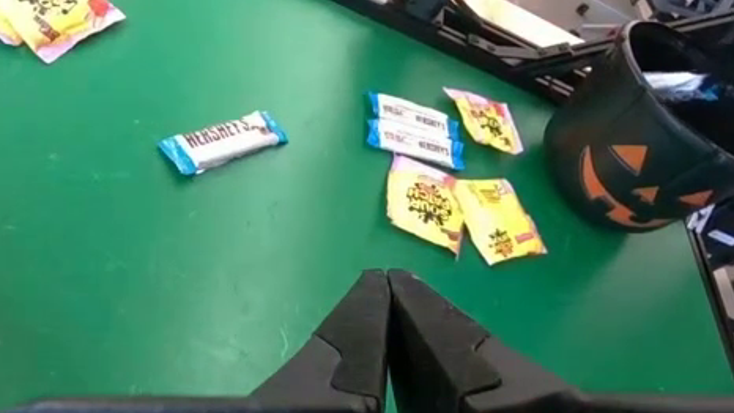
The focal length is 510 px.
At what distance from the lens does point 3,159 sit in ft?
0.975

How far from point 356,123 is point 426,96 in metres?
0.097

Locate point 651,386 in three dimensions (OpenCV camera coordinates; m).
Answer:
(0.228, 0.145, 0.418)

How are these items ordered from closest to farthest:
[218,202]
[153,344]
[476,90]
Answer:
[153,344]
[218,202]
[476,90]

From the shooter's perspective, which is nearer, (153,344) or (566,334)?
(153,344)

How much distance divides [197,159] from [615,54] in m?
0.346

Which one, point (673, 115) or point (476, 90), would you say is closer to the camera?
point (673, 115)

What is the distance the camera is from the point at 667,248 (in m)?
0.532

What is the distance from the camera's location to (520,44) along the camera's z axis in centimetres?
61.0

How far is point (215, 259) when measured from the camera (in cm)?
32.0

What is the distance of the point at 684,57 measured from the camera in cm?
50.8

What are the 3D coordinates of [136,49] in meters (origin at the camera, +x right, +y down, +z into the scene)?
(-0.179, -0.122, 0.386)

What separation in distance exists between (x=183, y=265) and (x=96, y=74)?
162 millimetres

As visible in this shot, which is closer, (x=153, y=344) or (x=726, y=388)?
(x=153, y=344)

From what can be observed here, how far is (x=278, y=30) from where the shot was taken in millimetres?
467

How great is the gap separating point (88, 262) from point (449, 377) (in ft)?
0.925

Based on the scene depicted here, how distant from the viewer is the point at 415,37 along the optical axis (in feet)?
1.796

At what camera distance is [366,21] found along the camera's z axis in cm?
53.1

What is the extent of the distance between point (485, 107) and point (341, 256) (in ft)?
0.805

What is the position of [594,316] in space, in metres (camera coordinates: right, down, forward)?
(0.190, 0.091, 0.434)

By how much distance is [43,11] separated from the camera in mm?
347

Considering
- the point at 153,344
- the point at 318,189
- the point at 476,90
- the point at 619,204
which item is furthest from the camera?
the point at 476,90

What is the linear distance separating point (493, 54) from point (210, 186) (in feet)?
1.174
